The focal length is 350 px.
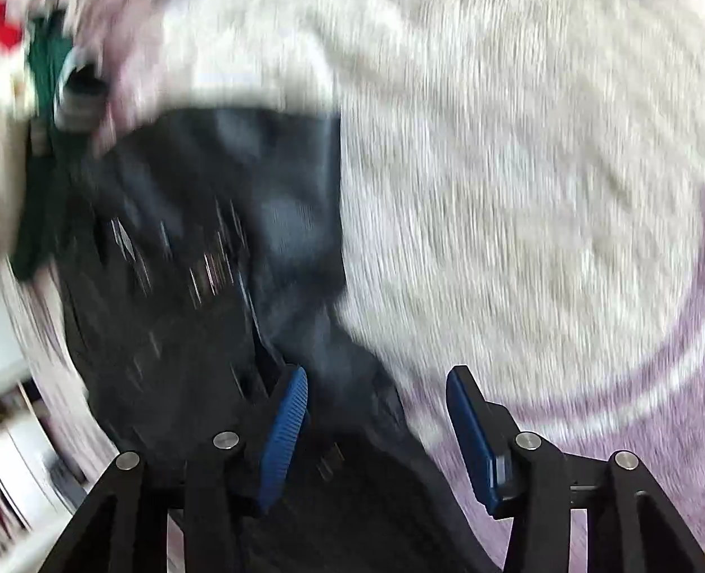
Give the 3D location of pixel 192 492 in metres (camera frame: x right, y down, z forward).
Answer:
(-0.037, 0.046, 0.062)

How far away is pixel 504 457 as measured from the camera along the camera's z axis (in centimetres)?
7.4

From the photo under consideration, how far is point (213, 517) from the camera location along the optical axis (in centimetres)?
5.6

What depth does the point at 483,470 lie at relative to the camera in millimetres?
74

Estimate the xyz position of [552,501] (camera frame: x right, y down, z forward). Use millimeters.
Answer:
(42, 47, 55)

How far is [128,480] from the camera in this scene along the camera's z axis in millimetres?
63

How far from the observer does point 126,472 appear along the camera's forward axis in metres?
0.066

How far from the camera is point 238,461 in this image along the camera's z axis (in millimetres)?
76

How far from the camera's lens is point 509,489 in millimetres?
65

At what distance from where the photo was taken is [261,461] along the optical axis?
0.076m

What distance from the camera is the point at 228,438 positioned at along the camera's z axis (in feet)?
0.272
